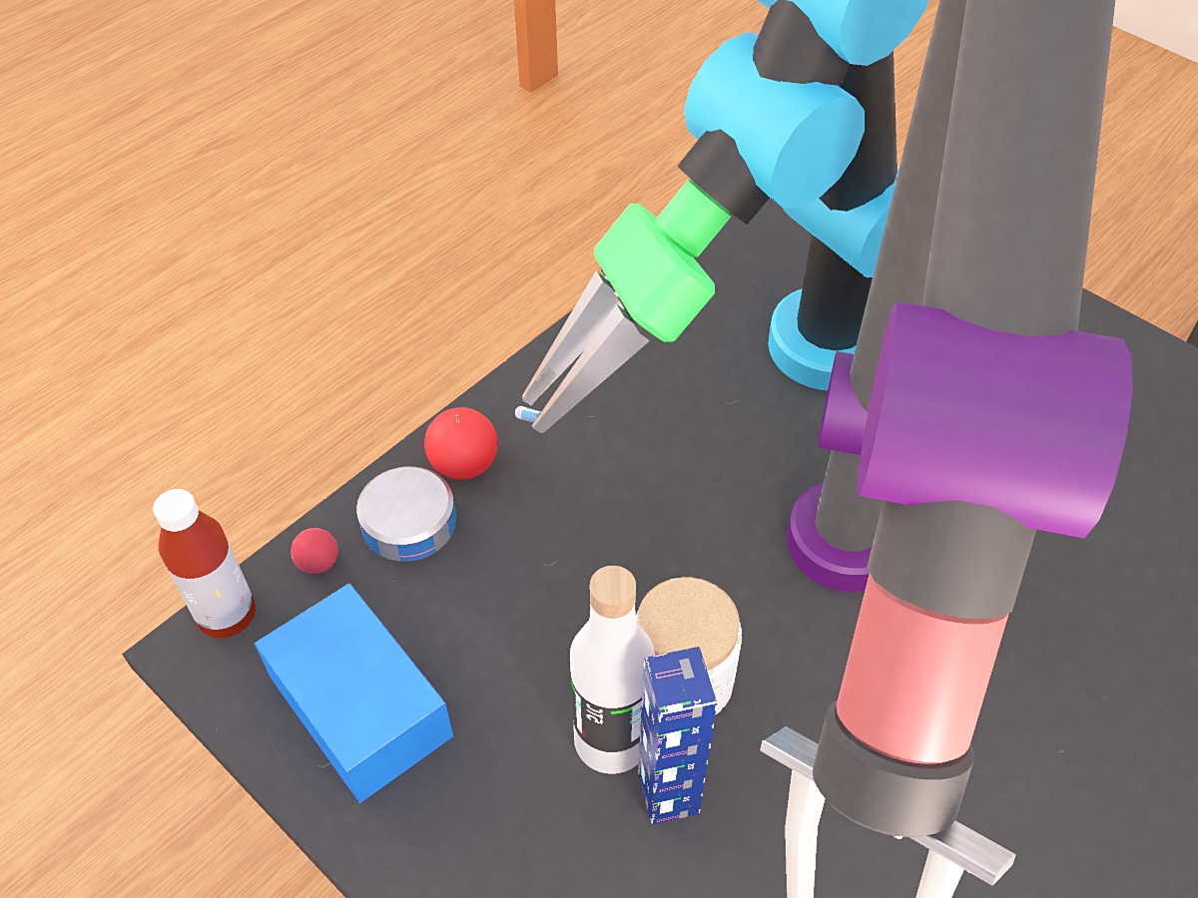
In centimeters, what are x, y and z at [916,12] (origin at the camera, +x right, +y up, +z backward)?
(22.4, 30.8, -84.9)

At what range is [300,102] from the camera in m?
2.55

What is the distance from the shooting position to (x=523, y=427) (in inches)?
45.52

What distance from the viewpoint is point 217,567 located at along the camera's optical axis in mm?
947

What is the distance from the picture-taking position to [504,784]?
0.94 metres

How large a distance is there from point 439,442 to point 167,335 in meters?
1.24

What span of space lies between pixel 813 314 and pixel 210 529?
0.58m

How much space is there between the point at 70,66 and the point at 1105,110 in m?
2.23

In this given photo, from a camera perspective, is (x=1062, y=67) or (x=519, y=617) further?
(x=519, y=617)

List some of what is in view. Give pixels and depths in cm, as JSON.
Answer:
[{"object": "box", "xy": [675, 733], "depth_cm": 79.4}, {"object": "bottle", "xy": [609, 674], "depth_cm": 82.3}]

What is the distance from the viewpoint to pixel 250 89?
258.2 centimetres

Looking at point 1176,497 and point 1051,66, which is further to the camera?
point 1176,497

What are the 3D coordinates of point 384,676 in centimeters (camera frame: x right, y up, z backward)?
(-16.5, -17.6, -92.5)

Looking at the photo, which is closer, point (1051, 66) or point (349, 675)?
point (1051, 66)

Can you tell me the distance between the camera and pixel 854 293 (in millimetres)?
1109

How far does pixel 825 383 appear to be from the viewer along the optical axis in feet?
3.84

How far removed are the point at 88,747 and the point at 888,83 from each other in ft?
4.49

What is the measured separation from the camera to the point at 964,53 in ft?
1.60
